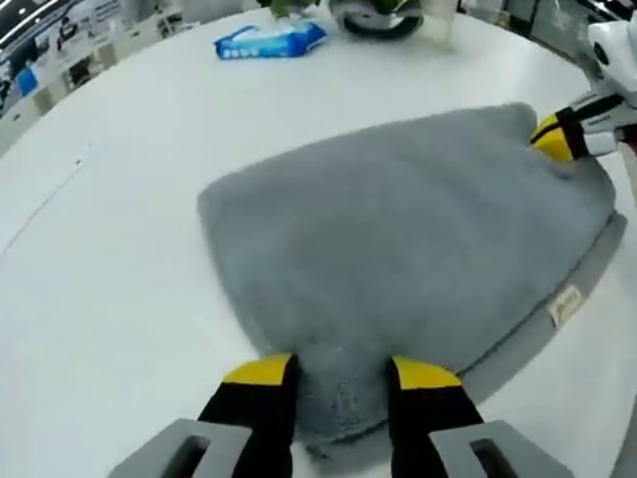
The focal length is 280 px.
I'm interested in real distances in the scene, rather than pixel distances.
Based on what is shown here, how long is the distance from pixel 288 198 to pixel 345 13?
16.11 inches

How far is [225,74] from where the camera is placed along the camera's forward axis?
34.3 cm

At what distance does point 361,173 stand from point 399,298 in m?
0.082

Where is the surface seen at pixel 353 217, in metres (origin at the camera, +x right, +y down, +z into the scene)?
(0.019, -0.012, 0.152)

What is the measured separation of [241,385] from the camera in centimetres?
8.6

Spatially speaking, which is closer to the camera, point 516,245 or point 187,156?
point 516,245

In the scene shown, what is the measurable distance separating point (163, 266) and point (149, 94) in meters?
0.351

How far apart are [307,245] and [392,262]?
0.045 m

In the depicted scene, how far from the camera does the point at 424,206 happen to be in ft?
0.508

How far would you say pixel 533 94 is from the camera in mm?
320

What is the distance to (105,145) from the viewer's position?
0.267 m

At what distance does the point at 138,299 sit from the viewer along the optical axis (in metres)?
0.151

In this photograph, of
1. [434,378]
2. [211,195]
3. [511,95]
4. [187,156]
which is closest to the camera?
[434,378]

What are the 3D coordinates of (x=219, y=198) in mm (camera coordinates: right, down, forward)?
(-65, -27, 174)

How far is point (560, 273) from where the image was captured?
12.8 centimetres

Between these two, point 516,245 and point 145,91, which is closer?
point 516,245

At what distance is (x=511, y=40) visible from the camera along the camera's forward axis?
2.066 ft

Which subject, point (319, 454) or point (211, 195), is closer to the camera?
point (319, 454)

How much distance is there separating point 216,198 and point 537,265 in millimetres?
209

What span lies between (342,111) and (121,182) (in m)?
0.232

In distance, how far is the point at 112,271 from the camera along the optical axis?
6.48 inches

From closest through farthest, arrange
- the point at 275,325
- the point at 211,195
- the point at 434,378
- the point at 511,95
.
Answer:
the point at 434,378
the point at 275,325
the point at 211,195
the point at 511,95

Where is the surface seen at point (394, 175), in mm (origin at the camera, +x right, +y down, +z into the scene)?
(47, -40, 168)
